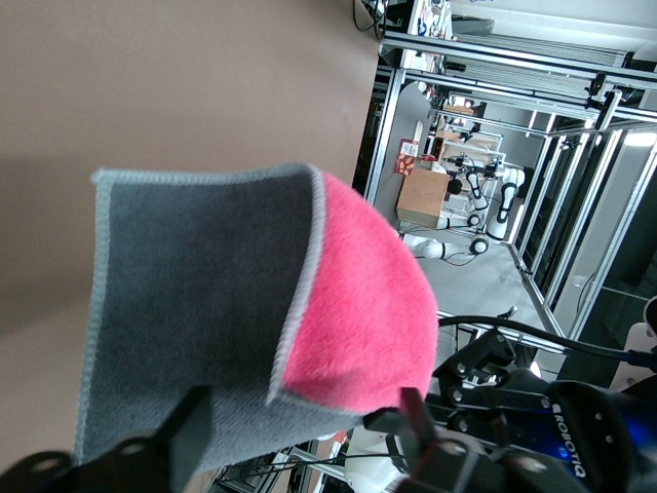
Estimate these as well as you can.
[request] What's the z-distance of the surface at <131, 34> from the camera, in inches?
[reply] 15.5 inches.
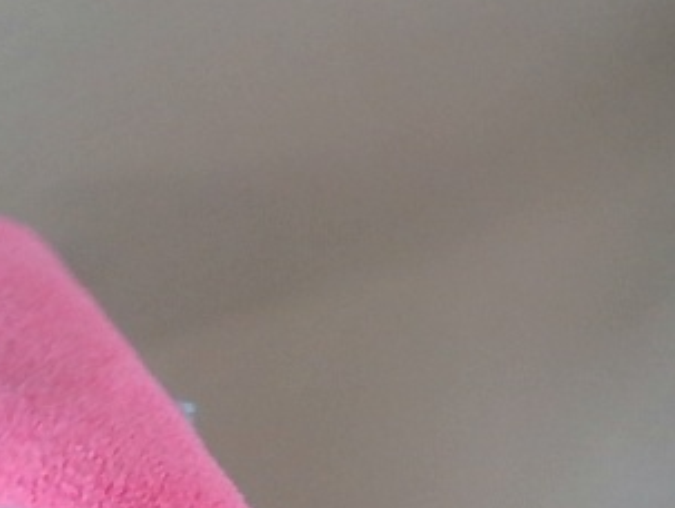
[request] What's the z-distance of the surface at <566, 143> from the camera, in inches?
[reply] 26.1 inches.
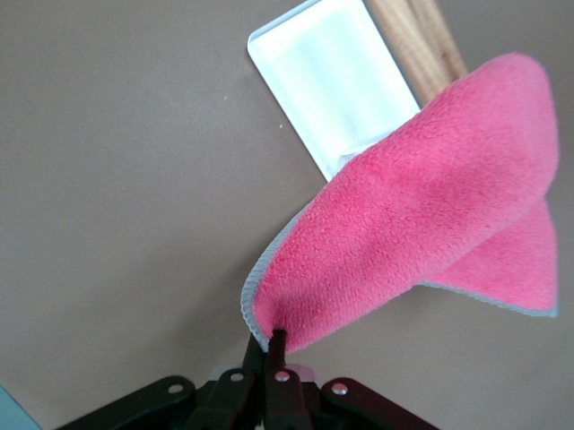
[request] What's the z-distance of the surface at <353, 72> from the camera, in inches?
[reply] 11.5 inches.
